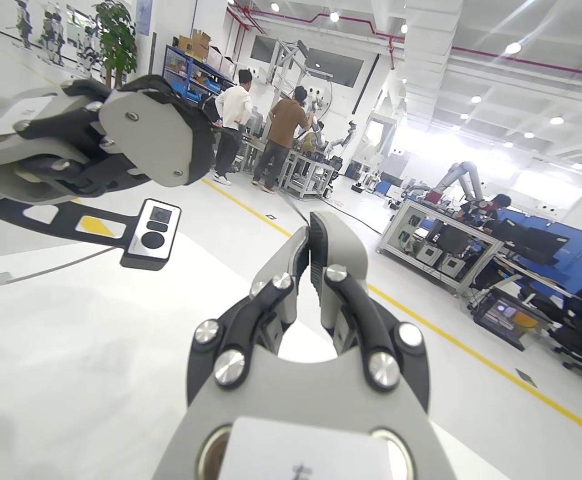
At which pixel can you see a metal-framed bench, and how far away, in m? 436,246, 2.88 meters
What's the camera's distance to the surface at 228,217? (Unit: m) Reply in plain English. It's 2.22 meters away.
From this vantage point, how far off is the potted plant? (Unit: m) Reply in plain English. I'd say 3.49 meters.
